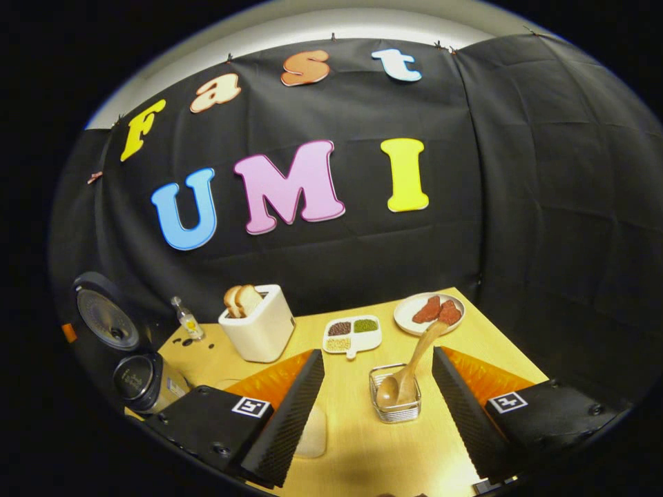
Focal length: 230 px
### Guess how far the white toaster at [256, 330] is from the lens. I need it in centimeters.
48.5 cm or so.

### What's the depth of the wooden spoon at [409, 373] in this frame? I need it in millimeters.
274 mm from the camera.

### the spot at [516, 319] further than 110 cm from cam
no

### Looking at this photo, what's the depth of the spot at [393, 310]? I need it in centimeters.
About 65.0 cm from the camera.

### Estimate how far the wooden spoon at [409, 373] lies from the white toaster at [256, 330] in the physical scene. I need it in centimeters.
That's roughly 36.6 cm.

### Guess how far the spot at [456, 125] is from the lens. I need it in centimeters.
Somewhere near 72.2 cm.

